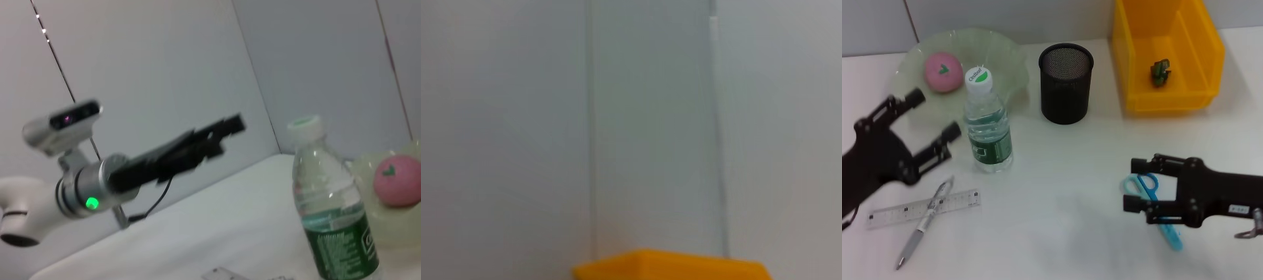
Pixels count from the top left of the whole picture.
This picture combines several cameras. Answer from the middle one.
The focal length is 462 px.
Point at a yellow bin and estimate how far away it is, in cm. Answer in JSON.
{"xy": [677, 269], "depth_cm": 61.6}
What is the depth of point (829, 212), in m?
0.80
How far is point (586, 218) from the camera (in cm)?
60.8
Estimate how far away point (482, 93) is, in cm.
49.7
